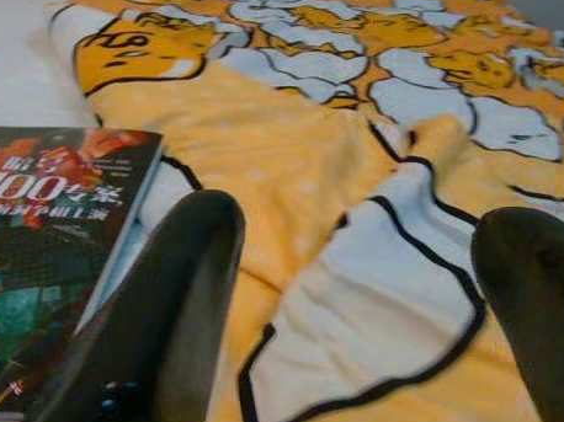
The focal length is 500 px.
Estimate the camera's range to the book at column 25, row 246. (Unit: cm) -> approximately 25 cm
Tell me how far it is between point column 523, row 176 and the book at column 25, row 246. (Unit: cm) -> approximately 34 cm
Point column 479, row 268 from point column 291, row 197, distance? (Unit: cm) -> approximately 17 cm
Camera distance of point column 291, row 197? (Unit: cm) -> approximately 27 cm
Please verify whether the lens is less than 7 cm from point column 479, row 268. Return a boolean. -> false
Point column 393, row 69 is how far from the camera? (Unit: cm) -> approximately 56 cm
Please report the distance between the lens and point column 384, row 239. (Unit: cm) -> approximately 22 cm
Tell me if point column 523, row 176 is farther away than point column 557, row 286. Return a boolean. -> true
